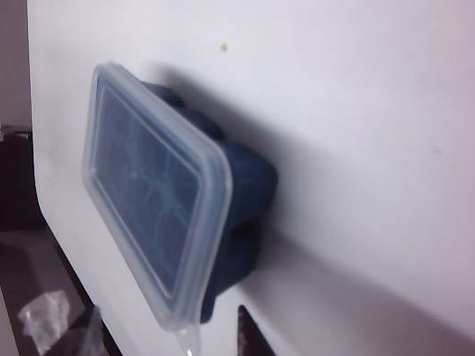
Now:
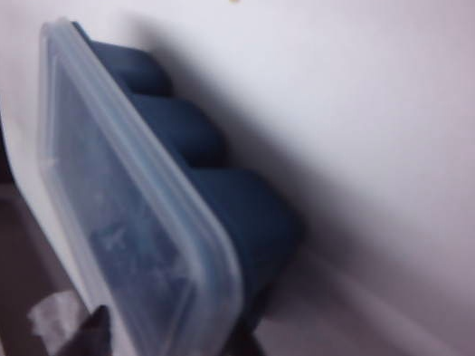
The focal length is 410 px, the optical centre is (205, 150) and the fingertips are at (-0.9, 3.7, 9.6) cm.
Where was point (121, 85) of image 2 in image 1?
[157, 94]
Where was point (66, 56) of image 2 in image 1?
[116, 81]
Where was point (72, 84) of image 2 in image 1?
[117, 102]
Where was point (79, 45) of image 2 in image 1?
[126, 74]
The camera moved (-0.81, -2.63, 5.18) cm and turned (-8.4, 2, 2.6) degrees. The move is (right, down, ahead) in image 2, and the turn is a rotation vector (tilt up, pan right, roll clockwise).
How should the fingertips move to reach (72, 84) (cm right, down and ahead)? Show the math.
Match in image 1: (117, 102)
Lens distortion: small
With the camera's turn undone = (117, 102) rotated by (8.4, -2, -2.6) degrees = (96, 43)
Disparity in y = 43 − 84 = -41 px
Pixels from centre = 43 − 150 = -107 px
Depth = (focal length × move down − pixels from centre × move ahead) ÷ disparity = (410 × (-2.63) − (-107) × 5.18) ÷ (-41) = (-1078.3 − (-554.26)) ÷ (-41) = -524.04 ÷ (-41) = 12.8 cm
Right of the camera = (x − centre x) × depth ÷ focal length = (72 − 205) × 12.8 ÷ 410 = -4.2 cm
Down from the camera = (y − centre y) × depth ÷ focal length = (84 − 150) × 12.8 ÷ 410 = -2.1 cm
Offset = (right, down, depth) − fingertips = (-4.2, -2.1, 12.8) − (-0.9, 3.7, 9.6) = (-3.3, -5.8, 3.2) cm
Between the fingers? no
